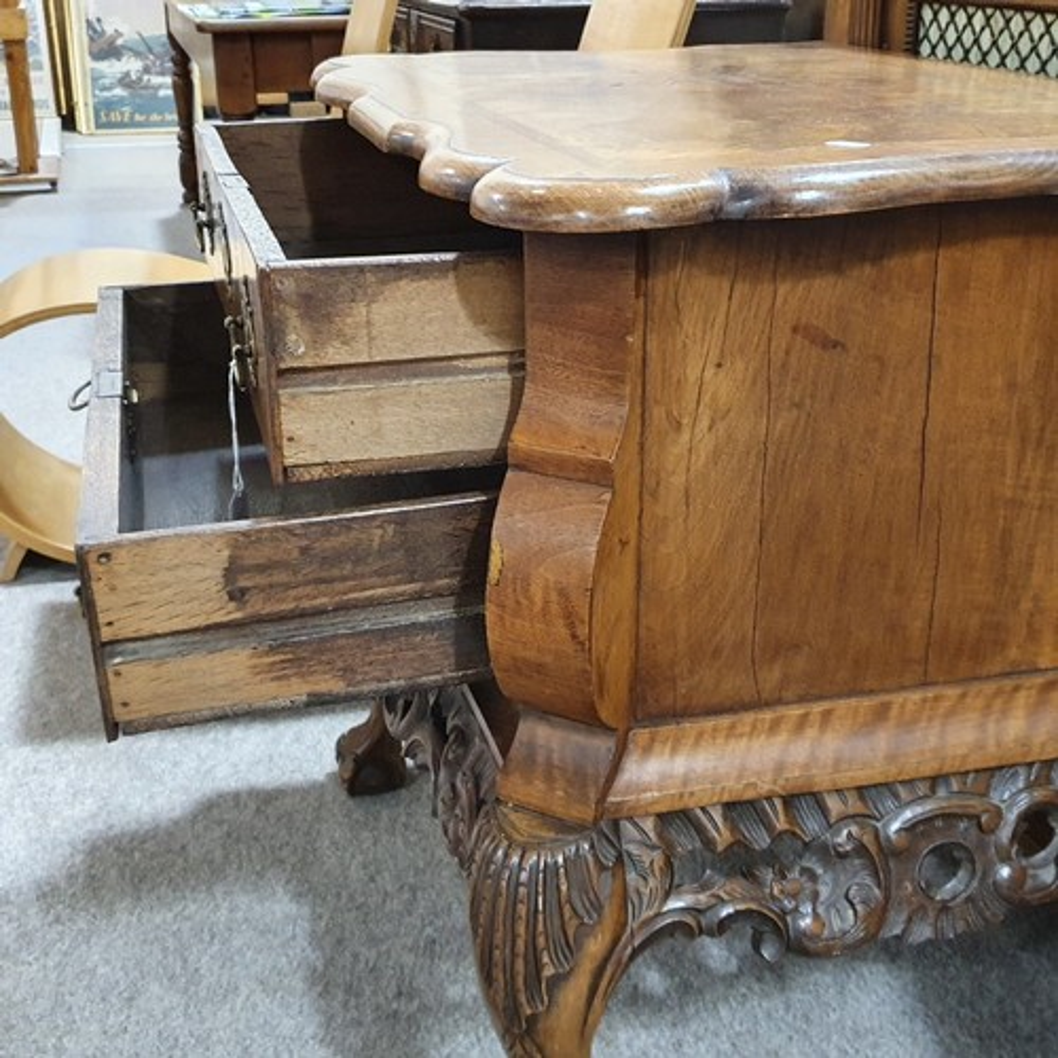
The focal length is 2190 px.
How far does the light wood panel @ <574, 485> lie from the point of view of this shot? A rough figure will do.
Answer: 179 centimeters from the camera.
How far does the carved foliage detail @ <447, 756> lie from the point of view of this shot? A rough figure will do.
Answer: 215 centimeters from the camera.
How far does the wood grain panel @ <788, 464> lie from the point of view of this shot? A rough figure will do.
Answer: 183 centimeters from the camera.
